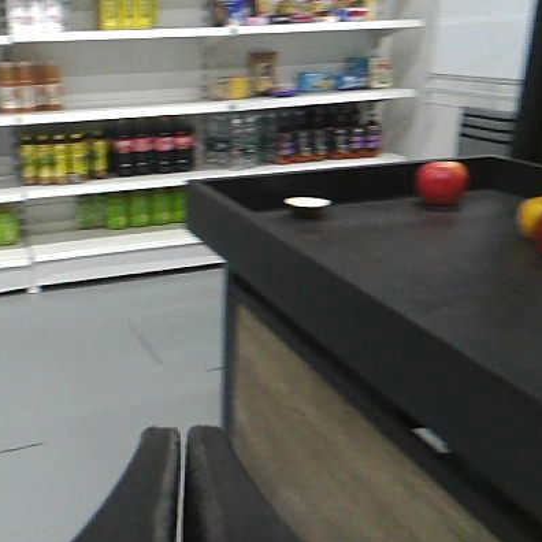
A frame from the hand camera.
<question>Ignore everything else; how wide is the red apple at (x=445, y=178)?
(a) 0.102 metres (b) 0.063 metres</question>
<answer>a</answer>
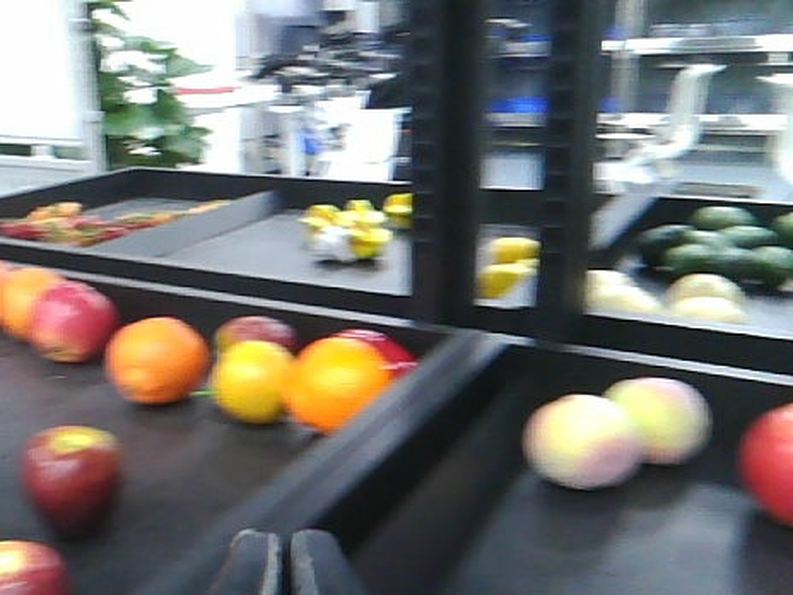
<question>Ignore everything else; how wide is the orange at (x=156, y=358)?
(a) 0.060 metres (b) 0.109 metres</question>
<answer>b</answer>
